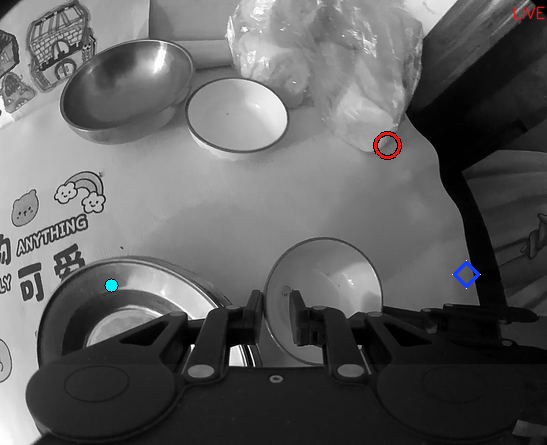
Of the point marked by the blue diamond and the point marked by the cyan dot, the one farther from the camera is the point marked by the blue diamond.
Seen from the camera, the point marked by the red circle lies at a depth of 287 mm.
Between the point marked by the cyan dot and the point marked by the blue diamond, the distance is 397 mm.
